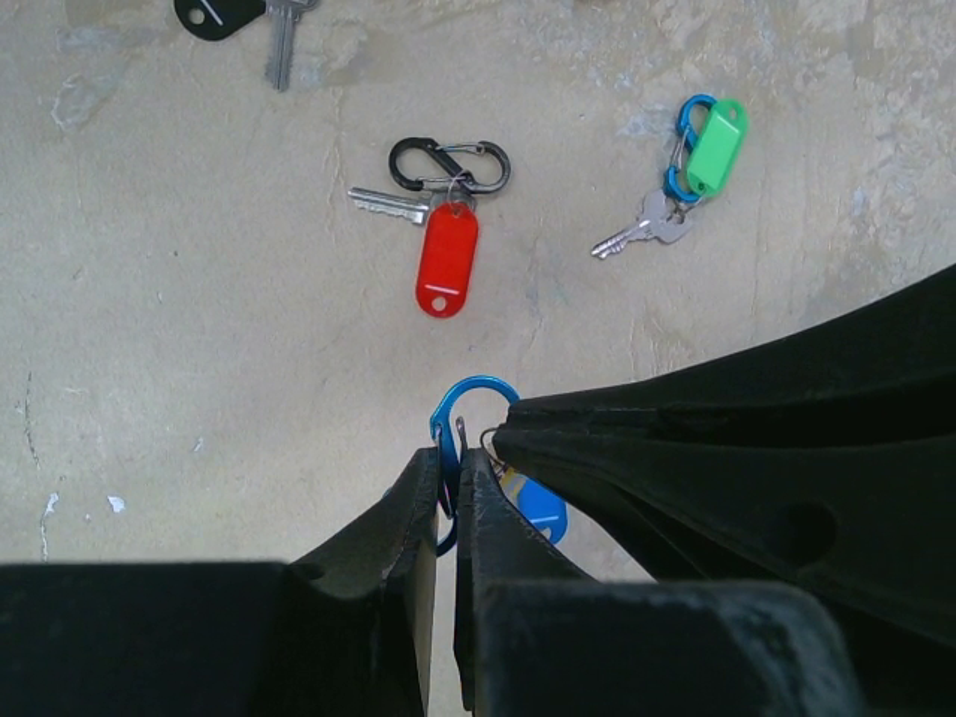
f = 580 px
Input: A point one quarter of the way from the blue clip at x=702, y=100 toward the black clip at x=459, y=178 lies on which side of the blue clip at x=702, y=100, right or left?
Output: left
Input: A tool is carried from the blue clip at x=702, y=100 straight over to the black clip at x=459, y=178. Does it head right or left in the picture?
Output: left
